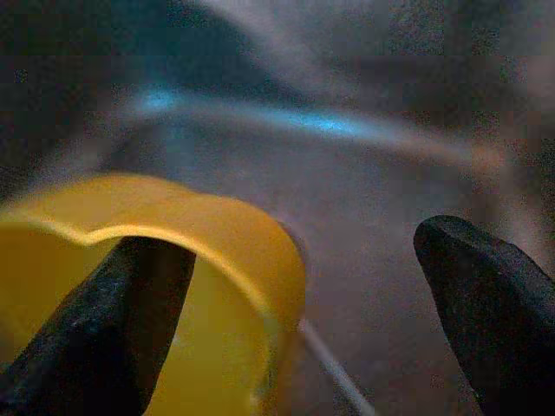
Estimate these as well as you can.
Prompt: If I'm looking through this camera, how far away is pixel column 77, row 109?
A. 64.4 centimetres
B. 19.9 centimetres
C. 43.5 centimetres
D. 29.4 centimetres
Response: D

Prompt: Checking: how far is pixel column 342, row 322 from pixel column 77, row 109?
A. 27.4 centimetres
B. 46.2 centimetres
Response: A

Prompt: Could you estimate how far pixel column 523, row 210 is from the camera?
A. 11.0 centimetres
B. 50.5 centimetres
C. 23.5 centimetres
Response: C

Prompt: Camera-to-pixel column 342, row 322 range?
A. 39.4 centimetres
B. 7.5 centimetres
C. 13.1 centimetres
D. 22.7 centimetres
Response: D

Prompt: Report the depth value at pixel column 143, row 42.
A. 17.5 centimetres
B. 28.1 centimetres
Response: B

